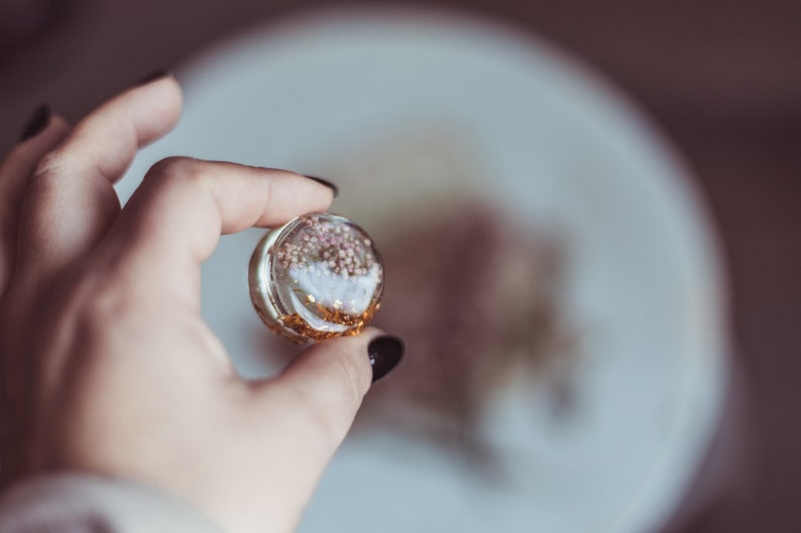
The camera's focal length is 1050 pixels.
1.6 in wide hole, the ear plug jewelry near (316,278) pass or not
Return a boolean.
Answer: true
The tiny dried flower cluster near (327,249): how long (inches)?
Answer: 0.8 in
